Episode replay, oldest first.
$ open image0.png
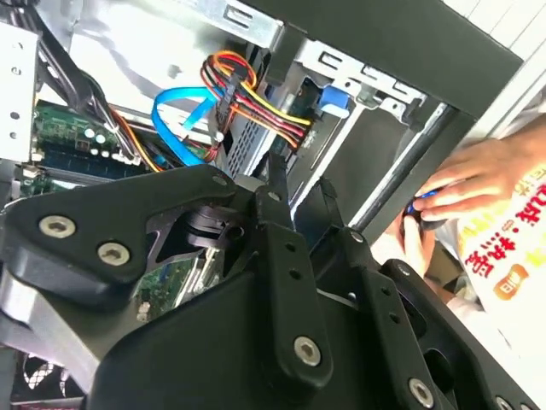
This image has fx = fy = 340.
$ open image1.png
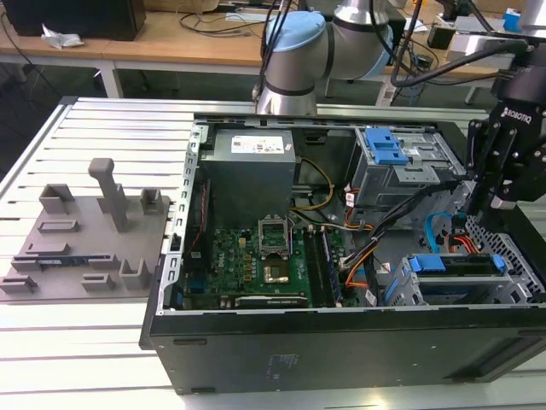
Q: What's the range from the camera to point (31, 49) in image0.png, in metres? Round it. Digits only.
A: 0.13
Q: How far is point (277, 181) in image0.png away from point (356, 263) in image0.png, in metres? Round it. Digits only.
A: 0.04
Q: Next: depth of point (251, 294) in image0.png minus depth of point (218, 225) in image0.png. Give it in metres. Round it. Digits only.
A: -0.03
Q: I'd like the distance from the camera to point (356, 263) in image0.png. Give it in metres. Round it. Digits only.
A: 0.11
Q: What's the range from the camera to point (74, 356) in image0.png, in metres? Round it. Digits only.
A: 0.06
